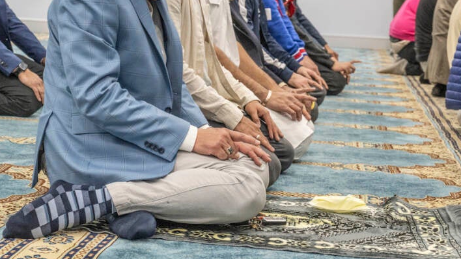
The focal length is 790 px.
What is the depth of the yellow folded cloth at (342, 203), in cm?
247.3
